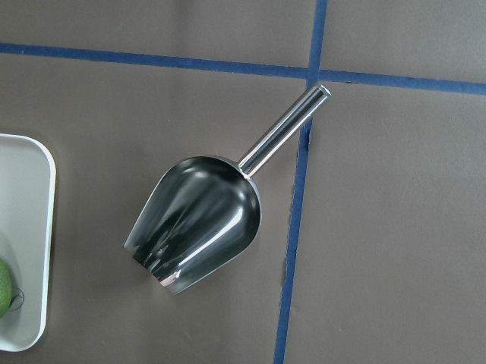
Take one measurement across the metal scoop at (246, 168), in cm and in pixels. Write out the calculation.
Physical size ≈ 23.5 cm
Endpoints: (147, 268), (326, 89)
Size in the image = √((326 − 147)² + (268 − 89)²) = 253 px
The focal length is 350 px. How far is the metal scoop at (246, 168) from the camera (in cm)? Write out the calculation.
Depth = focal length × physical size ÷ size in the image = 350 × 23.5 ÷ 253 = 32.5 cm
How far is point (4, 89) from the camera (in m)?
0.355
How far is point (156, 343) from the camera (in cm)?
36.4
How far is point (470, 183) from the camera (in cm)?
32.8
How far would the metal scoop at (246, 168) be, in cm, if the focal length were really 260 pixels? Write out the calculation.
Depth = focal length × physical size ÷ size in the image = 260 × 23.5 ÷ 253 = 24.2 cm
